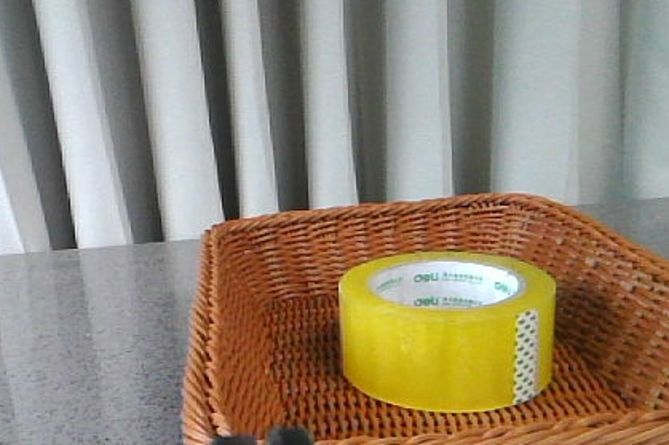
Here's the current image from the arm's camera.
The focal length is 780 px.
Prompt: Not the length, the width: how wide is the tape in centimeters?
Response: 10.8 centimetres

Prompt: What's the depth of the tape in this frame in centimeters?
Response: 37.4 centimetres

